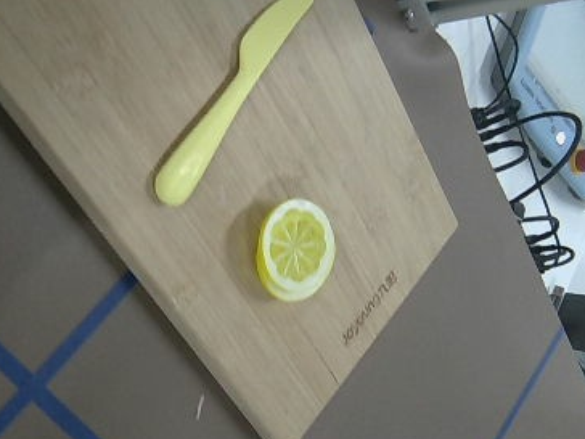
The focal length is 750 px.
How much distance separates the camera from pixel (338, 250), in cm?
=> 50.9 centimeters
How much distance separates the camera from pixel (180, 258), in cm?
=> 42.0 centimeters
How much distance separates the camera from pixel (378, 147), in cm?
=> 53.3 centimeters
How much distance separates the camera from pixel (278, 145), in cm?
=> 46.7 centimeters
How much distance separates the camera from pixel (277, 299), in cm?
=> 47.2 centimeters
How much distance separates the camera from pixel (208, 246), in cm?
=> 43.3 centimeters
